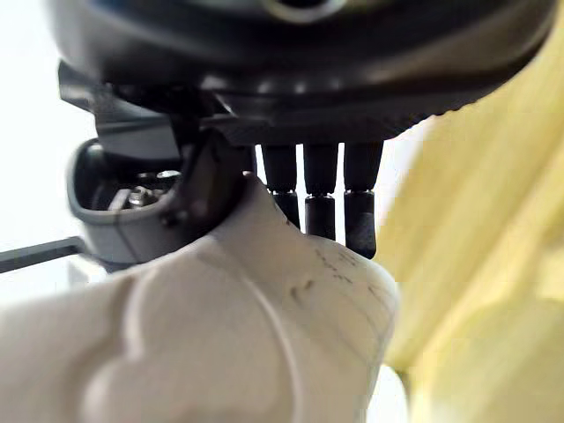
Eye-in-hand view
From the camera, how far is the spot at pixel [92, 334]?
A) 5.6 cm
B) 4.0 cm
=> B
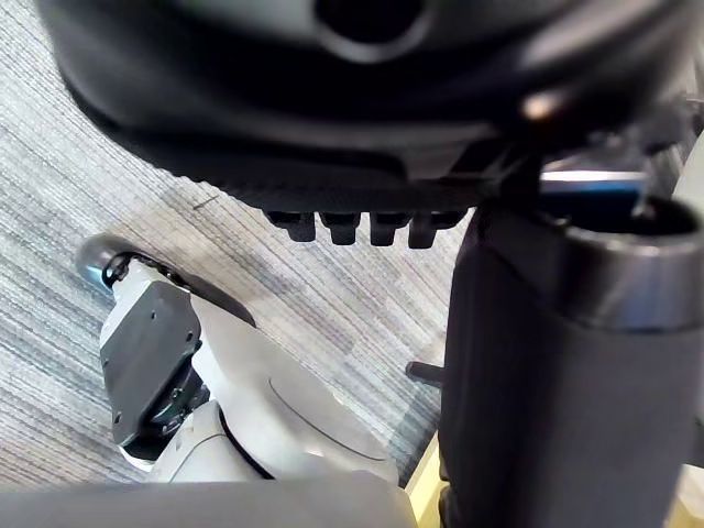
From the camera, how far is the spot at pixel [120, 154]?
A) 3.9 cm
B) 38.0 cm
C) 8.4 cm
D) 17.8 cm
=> B
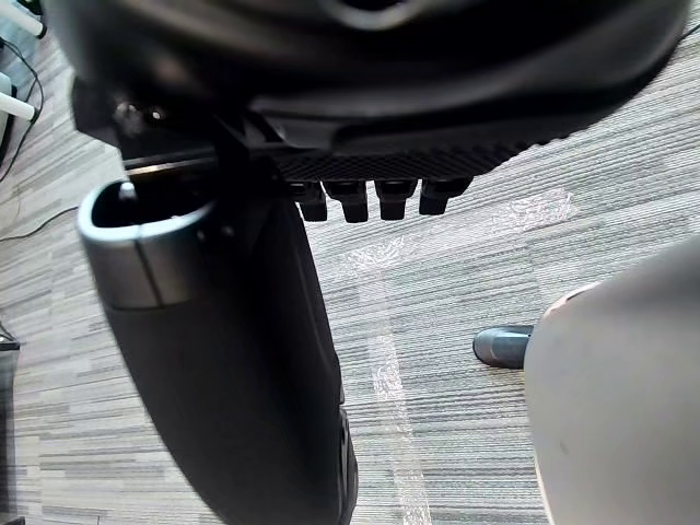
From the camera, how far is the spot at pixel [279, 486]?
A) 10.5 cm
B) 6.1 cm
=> B
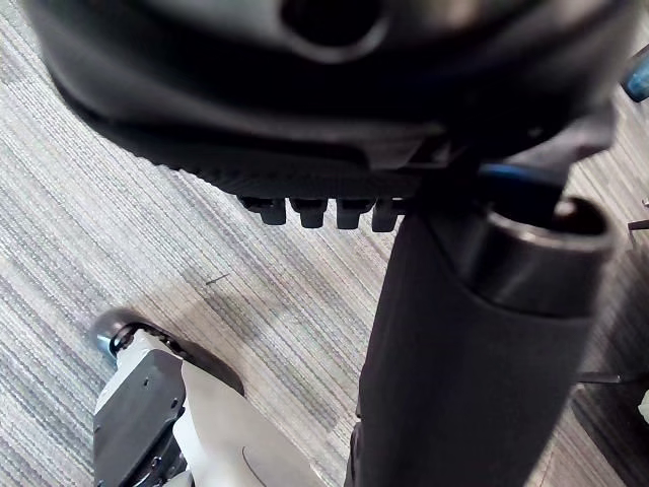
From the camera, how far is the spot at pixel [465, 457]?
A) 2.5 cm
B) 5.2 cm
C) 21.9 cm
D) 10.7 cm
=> B
